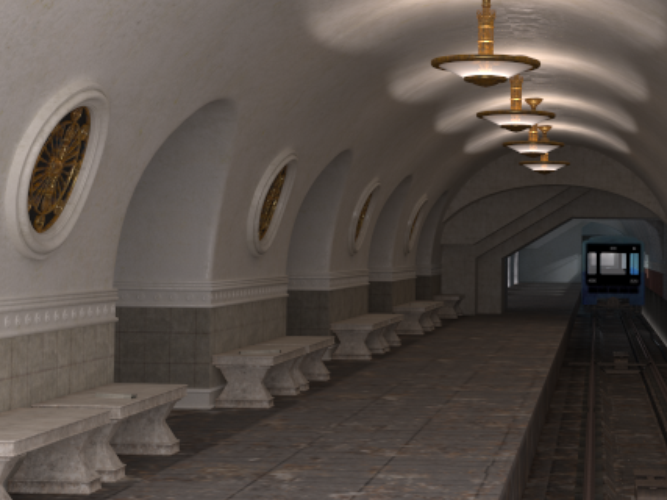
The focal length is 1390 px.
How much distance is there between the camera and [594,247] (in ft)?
156

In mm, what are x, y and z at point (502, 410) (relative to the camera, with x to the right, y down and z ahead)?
(1644, 1561, 13483)

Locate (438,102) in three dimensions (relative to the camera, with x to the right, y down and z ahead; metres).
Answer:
(1.50, -2.12, 19.78)

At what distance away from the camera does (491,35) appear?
1253 cm

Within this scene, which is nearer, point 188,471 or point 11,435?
point 11,435

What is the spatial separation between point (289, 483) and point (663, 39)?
19.1 ft

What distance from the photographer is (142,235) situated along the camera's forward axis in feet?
45.4

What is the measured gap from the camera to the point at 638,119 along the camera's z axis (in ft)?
66.4

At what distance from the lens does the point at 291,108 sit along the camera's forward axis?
14.2 meters

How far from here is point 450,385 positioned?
1599cm

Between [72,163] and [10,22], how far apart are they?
1906 millimetres

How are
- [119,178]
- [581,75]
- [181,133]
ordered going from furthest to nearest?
[581,75], [181,133], [119,178]

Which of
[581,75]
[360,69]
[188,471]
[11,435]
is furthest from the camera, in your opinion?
[581,75]

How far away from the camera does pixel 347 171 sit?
1897cm

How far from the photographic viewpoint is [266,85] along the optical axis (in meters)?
12.9

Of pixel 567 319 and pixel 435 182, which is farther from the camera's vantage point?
pixel 567 319

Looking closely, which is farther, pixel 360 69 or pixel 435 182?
pixel 435 182

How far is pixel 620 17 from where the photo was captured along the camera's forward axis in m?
12.7

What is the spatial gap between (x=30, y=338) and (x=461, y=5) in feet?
19.8

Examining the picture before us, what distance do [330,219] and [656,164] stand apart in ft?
25.2

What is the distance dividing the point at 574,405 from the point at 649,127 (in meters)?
5.28

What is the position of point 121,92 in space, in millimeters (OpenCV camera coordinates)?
(-1482, -1110, 9970)

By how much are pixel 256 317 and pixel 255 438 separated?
4.07 meters
